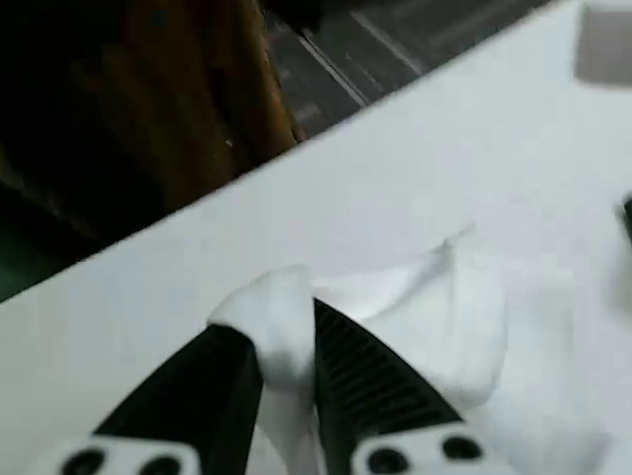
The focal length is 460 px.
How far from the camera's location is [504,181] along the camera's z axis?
1.613ft

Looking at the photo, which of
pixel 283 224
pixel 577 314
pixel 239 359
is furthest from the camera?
pixel 283 224

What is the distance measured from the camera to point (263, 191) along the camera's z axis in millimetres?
554

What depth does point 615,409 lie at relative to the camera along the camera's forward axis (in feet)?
1.16

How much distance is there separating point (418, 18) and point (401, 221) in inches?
67.14

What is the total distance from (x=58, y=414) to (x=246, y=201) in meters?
0.29

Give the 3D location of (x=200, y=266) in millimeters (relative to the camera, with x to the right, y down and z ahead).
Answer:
(-129, 32, 509)

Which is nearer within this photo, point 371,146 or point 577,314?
point 577,314

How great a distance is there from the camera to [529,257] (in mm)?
437

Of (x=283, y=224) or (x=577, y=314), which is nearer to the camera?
(x=577, y=314)

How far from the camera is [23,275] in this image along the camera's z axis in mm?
1264

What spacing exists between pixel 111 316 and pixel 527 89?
0.55m

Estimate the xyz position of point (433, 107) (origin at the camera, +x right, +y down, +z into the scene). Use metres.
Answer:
(0.147, -0.163, 0.577)

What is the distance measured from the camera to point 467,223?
471 mm

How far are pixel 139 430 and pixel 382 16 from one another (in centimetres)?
214.5

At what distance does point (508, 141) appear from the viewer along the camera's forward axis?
1.705 ft

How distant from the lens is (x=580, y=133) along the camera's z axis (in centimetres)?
50.6

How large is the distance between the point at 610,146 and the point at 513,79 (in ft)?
0.48

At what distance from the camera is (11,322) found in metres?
0.51

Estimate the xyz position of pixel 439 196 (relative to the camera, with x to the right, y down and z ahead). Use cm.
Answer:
(13.4, -4.4, 49.8)

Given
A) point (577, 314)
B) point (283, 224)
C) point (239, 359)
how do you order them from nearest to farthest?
1. point (239, 359)
2. point (577, 314)
3. point (283, 224)

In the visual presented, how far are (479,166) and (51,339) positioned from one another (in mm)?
500

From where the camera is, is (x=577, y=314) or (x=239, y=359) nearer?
(x=239, y=359)
